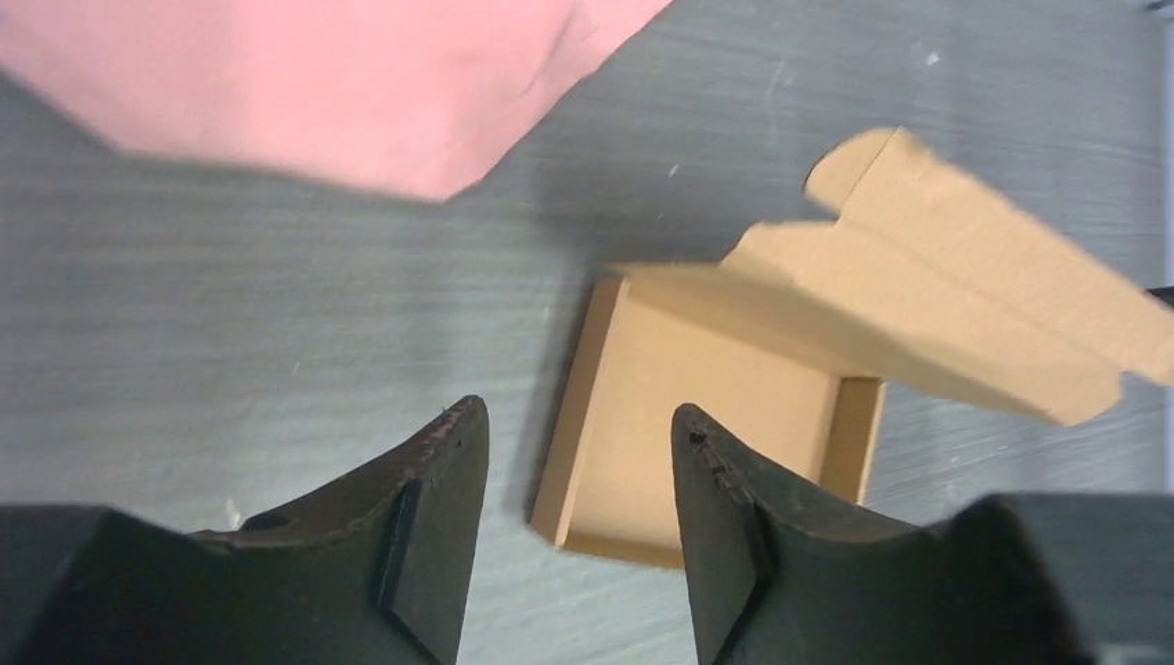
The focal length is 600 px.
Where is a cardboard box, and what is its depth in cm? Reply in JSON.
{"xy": [931, 294], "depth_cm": 21.3}
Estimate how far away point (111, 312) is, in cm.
22.3
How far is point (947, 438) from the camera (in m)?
0.455
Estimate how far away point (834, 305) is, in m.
0.207
